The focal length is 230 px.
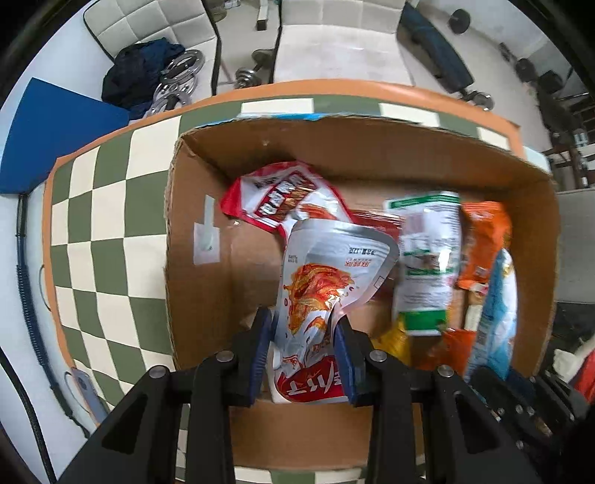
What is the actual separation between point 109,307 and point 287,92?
0.346 m

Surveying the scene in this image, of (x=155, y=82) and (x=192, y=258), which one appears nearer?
(x=192, y=258)

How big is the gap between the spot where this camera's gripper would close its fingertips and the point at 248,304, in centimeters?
9.5

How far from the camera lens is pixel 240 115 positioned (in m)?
0.207

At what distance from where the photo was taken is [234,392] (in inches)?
2.46

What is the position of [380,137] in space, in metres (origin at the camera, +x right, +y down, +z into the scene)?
(0.050, -0.069, 0.120)

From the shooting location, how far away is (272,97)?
20.6cm

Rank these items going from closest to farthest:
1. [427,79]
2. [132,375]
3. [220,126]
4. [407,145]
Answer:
[220,126]
[407,145]
[132,375]
[427,79]

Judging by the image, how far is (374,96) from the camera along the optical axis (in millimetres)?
204

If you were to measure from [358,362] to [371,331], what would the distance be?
0.154m

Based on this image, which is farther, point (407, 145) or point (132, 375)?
point (132, 375)

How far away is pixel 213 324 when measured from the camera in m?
0.166

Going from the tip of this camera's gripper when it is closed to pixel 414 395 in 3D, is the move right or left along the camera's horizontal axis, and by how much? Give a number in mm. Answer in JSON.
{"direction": "right", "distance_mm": 42}

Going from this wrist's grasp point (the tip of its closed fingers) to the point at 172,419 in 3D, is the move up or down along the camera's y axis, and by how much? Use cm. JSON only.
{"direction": "down", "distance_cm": 2.1}

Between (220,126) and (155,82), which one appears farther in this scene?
(155,82)

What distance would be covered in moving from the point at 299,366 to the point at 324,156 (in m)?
0.135

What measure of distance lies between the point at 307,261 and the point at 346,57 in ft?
2.221

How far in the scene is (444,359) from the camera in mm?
176

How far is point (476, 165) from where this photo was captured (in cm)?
13.4

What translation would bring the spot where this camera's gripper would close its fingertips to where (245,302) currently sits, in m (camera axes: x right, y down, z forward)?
(-0.051, 0.013, 0.080)

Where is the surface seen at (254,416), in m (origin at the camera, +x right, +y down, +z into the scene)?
(-0.044, 0.162, 0.180)

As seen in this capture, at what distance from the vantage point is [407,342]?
7.13 inches

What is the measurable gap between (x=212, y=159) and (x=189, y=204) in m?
0.038

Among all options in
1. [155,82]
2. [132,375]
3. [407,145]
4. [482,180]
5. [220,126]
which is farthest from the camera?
[155,82]

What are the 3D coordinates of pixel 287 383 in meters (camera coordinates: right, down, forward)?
(-0.006, 0.072, 0.112)

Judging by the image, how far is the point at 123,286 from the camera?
0.220 meters

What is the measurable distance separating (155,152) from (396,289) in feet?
0.995
